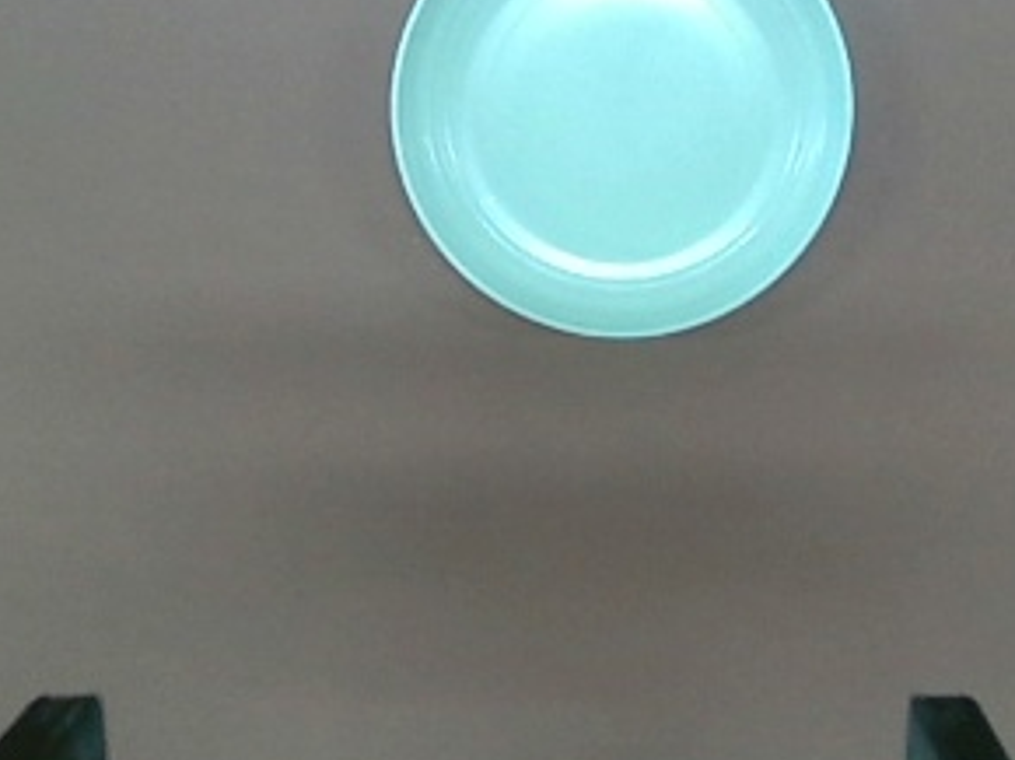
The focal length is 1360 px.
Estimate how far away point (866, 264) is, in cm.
61.5
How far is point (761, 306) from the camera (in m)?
0.618
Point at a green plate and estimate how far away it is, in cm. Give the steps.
Location: (621, 89)
Endpoints: (393, 106), (852, 106)
Size in the image = 852 − 393 = 459 px
True size ≈ 19.6 cm
Distance from the camera = focal length × true size / size in the image = 1360 × 19.6 / 459 = 58.1 cm
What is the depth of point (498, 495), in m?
0.631
